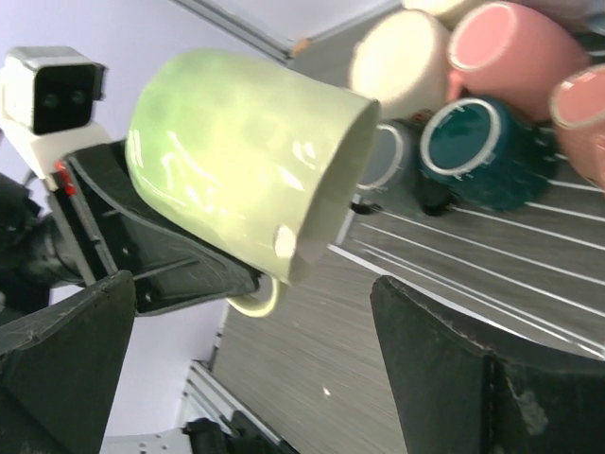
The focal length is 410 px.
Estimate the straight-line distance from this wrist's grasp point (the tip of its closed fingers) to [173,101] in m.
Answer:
0.074

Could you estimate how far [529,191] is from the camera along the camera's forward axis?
38.9cm

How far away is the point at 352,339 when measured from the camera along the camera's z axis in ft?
1.870

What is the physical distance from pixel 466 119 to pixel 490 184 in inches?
2.35

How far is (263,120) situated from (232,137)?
0.013 meters

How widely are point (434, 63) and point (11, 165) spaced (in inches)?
26.18

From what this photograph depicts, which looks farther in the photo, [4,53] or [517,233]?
[4,53]

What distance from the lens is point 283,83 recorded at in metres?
0.153

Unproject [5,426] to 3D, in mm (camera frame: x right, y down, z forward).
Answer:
(-53, 36, 67)

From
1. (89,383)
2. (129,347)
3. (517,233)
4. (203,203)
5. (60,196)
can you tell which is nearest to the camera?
(89,383)

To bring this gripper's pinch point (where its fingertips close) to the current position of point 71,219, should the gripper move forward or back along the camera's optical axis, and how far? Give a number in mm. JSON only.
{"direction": "forward", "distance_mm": 69}

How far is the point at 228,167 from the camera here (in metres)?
0.145

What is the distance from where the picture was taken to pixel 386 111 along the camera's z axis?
42.2 cm

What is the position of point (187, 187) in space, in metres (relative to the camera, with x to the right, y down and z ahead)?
(-0.044, -0.015, 0.153)

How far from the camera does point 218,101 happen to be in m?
0.148

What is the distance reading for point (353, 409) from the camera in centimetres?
53.9

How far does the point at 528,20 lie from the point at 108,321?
378 millimetres

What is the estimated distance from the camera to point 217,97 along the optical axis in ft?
0.488

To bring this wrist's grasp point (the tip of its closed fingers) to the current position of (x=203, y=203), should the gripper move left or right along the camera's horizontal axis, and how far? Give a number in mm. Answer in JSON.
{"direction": "left", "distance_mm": 19}

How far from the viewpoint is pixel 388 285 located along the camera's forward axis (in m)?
0.135

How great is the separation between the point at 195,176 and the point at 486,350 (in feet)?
0.359

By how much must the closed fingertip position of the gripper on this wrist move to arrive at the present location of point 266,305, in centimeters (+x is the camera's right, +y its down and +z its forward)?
(-0.1, 2.1, 6.3)

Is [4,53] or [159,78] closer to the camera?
[159,78]

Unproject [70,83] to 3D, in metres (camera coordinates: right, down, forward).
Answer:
(-0.129, -0.080, 0.215)

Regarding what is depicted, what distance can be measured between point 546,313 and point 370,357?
214 millimetres

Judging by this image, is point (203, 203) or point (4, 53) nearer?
point (203, 203)

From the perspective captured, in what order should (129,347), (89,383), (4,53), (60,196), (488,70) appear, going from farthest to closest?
(129,347) > (4,53) > (488,70) > (60,196) > (89,383)
